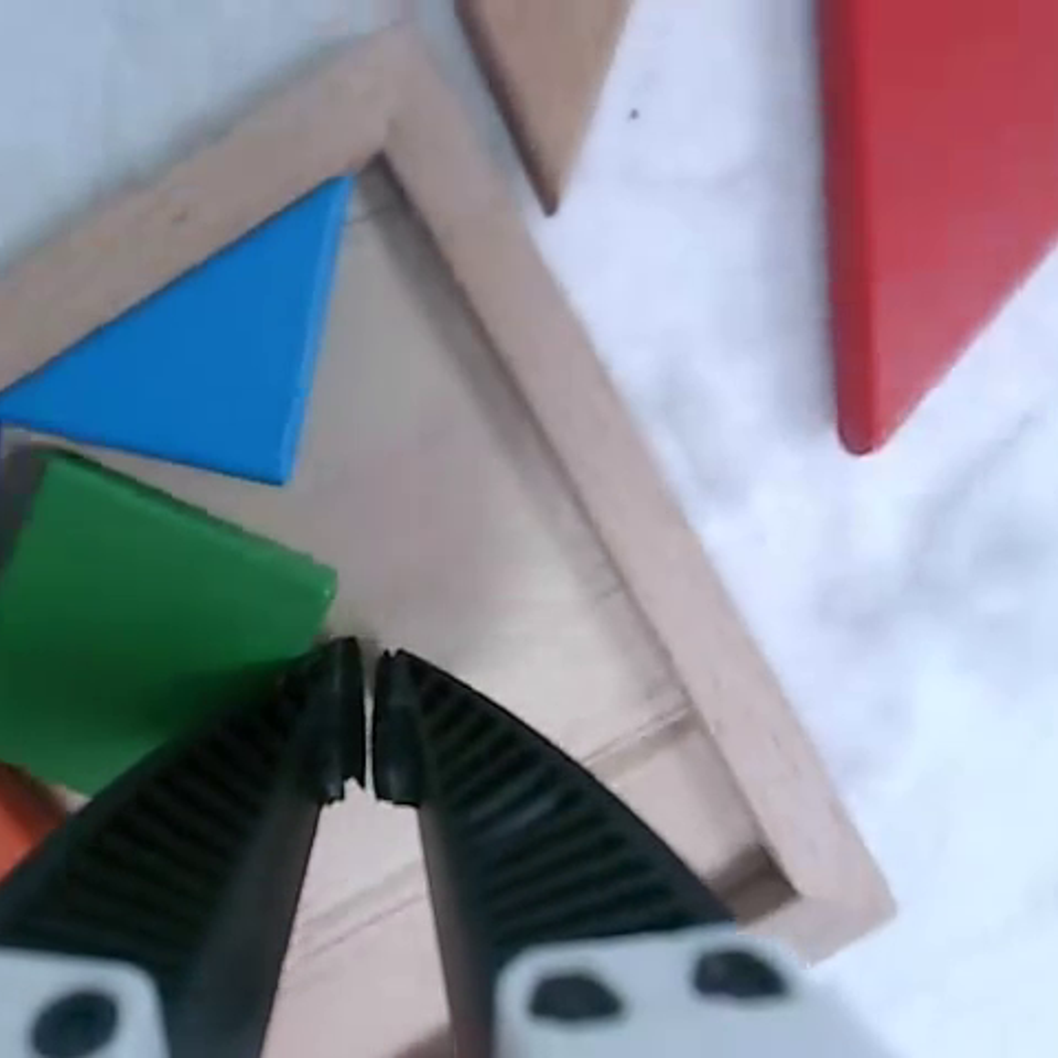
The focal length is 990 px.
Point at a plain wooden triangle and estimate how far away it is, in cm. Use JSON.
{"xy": [547, 54], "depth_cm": 10.4}
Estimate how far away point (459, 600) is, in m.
0.122
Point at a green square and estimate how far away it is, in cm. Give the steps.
Location: (142, 616)
Endpoints: (78, 790), (198, 511)
Size in pixels = sqrt((198 - 78)**2 + (790 - 511)**2) = 304 px
Actual size ~ 3.7 cm
Distance from the camera = focal length * actual size / size in pixels = 990 * 3.7 / 304 = 12.0 cm
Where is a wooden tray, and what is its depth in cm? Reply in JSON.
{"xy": [483, 497], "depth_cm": 11.9}
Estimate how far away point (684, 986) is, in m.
0.072
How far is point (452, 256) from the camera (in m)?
0.110
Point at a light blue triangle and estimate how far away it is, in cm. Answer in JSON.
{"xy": [199, 375], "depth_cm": 11.0}
